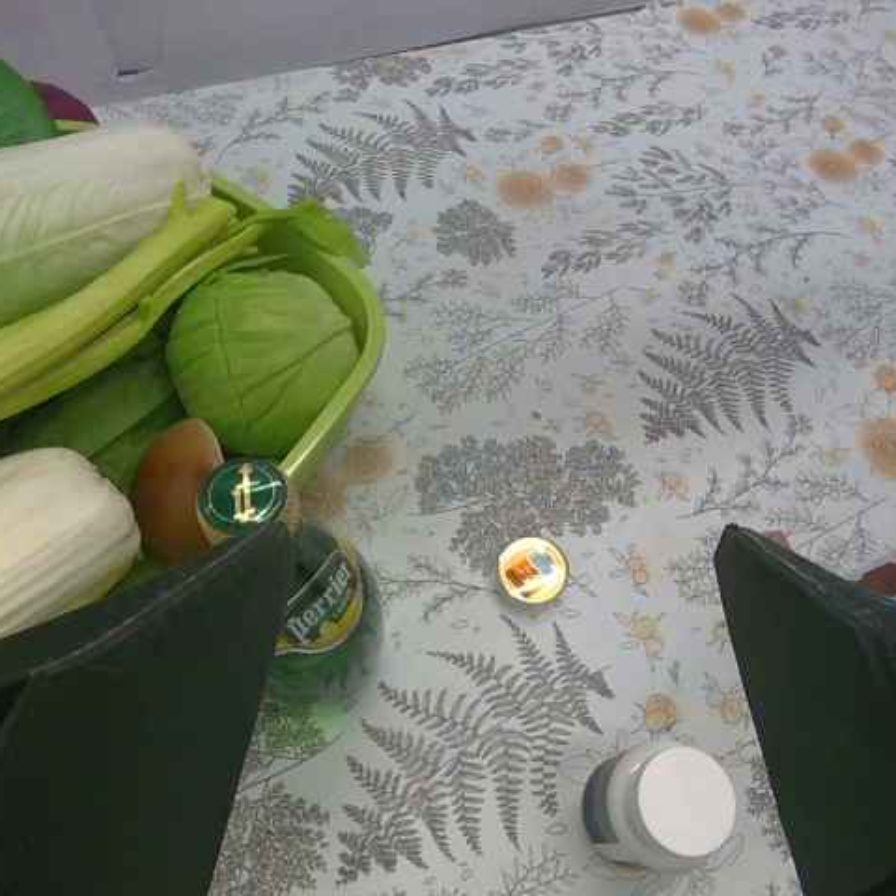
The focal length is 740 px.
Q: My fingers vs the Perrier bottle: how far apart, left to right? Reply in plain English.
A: With respect to the gripper tips, the lateral displacement of the Perrier bottle is 0.068 m to the left.
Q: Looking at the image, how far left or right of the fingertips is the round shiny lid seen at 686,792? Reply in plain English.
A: The horizontal offset in the image from the tool tip to the round shiny lid seen at 686,792 is 0.068 m to the right.
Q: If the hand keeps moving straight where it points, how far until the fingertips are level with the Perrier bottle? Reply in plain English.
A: To be level with the Perrier bottle, the gripper must still advance 0.040 m.
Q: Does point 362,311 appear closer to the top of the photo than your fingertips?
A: Yes.
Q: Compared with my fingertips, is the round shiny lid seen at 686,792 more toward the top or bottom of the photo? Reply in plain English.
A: The round shiny lid seen at 686,792 is closer to the bottom edge than the fingertips.
